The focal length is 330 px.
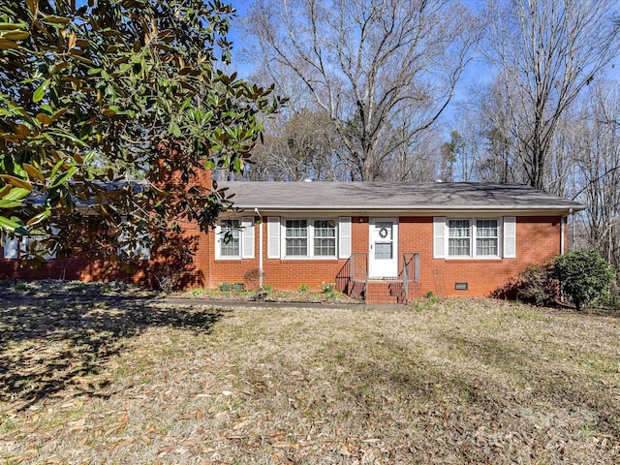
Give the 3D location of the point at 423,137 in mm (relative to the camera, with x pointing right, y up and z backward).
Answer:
(8505, 7130, -24766)

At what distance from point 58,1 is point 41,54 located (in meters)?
0.44

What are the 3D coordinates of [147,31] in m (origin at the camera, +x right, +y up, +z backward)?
(-1.42, 1.75, -2.89)

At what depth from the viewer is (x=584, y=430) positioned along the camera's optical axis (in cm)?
327

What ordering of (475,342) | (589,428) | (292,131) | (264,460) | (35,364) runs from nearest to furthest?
(264,460) → (589,428) → (35,364) → (475,342) → (292,131)

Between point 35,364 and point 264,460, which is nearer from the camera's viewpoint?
point 264,460

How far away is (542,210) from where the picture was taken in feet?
33.4

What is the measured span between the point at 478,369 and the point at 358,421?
232 centimetres

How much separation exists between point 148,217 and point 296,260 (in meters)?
7.21

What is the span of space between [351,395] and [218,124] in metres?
3.32

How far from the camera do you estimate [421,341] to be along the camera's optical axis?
5.99m

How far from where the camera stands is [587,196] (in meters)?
17.8

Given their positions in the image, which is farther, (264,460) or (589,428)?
(589,428)

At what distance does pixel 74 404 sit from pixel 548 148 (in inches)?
755

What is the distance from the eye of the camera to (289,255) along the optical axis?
35.8ft

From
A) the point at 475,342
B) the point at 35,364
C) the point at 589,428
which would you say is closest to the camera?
the point at 589,428

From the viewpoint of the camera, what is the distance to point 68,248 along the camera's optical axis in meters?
3.38

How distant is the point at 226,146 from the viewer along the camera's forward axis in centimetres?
294

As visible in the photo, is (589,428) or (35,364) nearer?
(589,428)

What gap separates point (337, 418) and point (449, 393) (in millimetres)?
1491

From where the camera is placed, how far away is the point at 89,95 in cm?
305

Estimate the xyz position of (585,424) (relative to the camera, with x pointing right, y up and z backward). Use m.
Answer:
(2.80, -1.95, -3.37)

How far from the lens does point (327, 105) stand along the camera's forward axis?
20.2 meters
